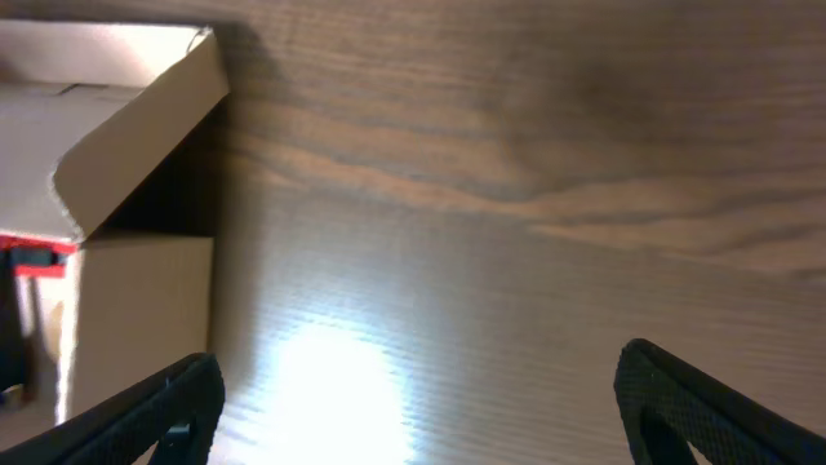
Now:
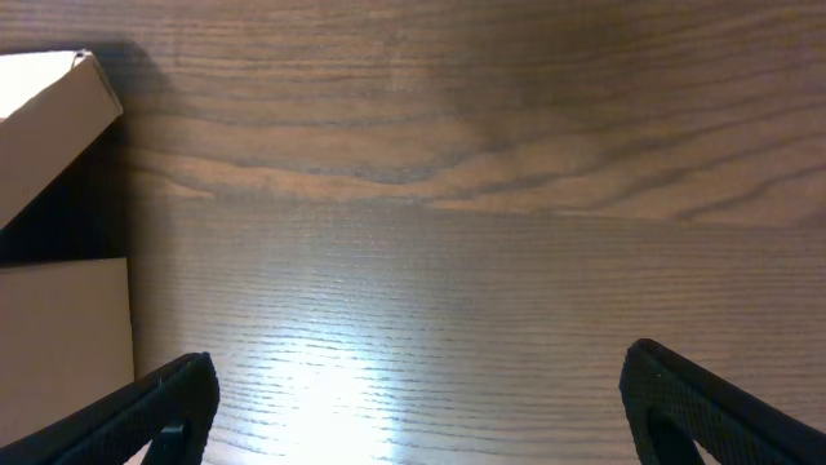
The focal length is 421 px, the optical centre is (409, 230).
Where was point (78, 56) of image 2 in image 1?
[198, 34]
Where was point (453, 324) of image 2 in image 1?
[537, 351]
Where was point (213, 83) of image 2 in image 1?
[323, 75]
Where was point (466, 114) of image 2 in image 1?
[581, 140]
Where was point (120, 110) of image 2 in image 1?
[227, 91]
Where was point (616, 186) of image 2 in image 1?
[729, 234]
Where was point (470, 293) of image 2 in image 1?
[559, 322]
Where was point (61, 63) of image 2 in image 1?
[181, 40]
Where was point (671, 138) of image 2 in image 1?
[797, 193]
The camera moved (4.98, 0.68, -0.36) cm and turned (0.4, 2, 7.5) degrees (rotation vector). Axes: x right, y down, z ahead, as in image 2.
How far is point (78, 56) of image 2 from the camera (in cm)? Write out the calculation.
Match in image 1: (198, 34)
Lens distortion: small
Corrected for the turn = (198, 34) rotated by (-0.4, -2, -7.5) degrees = (156, 64)
Shift in x = 156 - 78 = 78 px
Pixels from centre = 156 - 409 = -253 px
Depth = (focal length × move right - pixels from centre × move ahead) / shift = (421 × 4.98 - (-253) × (-0.36)) / 78 = (2096.58 - 91.08) / 78 = 2005.5 / 78 = 25.7 cm
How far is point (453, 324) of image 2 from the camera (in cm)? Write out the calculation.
Match in image 1: (537, 351)
Lens distortion: small
Corrected for the turn = (537, 351) rotated by (-0.4, -2, -7.5) degrees = (536, 336)
Shift in x = 536 - 453 = 83 px
Pixels from centre = 536 - 409 = 127 px
Depth = (focal length × move right - pixels from centre × move ahead) / shift = (421 × 4.98 - 127 × (-0.36)) / 83 = (2096.58 - (-45.72)) / 83 = 2142.3 / 83 = 25.8 cm
